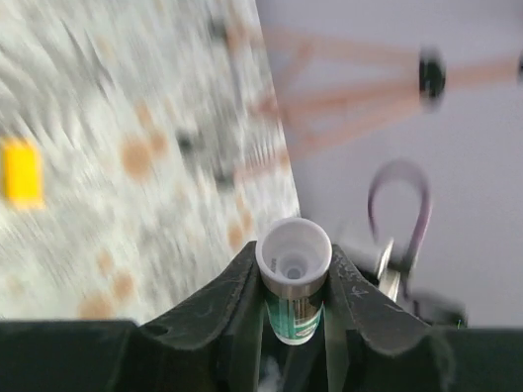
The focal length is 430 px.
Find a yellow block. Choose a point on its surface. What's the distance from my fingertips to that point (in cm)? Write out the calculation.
Where the fingertips would meet: at (293, 251), depth ~ 14.9 cm
Yellow block: at (22, 165), depth ~ 35.1 cm
Ahead = object depth - fingertip depth = 35.1 - 14.9 = 20.2 cm
Right of the fingertips ~ -22.9 cm
Down from the fingertips ~ -4.5 cm
Total distance = sqrt(ahead**2 + right**2 + down**2) = sqrt(20.2**2 + (-22.9)**2 + (-4.5)**2) = 30.9 cm
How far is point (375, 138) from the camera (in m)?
0.80
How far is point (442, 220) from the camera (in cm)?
80.5
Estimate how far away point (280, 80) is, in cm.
82.1
